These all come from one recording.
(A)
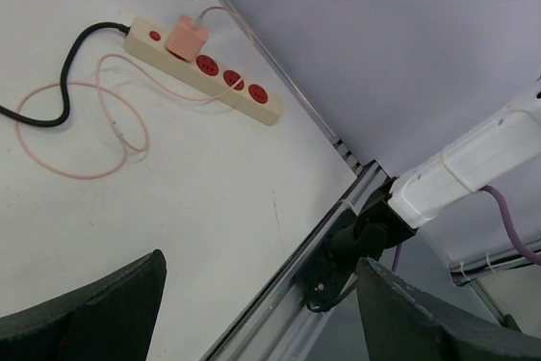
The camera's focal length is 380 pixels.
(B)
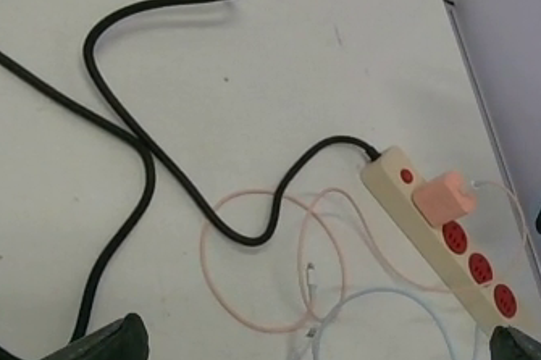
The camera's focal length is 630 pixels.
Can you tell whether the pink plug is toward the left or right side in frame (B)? right
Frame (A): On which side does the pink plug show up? left
